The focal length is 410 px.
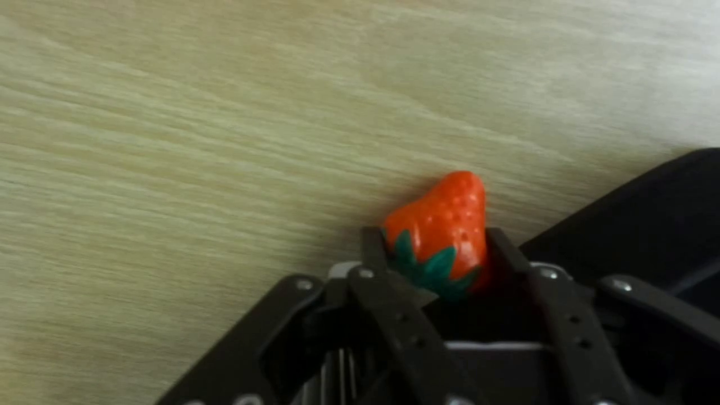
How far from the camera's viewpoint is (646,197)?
0.565 feet

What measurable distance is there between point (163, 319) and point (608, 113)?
21.8 cm

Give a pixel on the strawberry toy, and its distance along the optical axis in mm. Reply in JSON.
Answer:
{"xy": [450, 216], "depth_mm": 147}

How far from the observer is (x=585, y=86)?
17.3 centimetres

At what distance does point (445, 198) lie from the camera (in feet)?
0.497

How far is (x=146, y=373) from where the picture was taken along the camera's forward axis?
0.647ft

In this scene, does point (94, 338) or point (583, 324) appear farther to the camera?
point (94, 338)

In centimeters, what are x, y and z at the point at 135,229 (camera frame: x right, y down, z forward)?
(-9.6, 1.1, 17.8)

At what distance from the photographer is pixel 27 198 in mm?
171

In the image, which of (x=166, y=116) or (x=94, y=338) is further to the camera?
(x=94, y=338)

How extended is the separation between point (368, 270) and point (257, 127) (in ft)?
0.264

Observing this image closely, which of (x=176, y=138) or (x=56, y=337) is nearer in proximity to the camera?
(x=176, y=138)

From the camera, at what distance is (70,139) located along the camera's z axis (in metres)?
0.166

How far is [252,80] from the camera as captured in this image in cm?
16.4

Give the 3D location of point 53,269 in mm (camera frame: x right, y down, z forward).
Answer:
(-133, 28, 180)

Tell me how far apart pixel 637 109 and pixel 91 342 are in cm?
26.5

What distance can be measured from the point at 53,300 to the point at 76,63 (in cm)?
10.4

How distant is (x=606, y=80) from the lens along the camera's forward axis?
173 millimetres
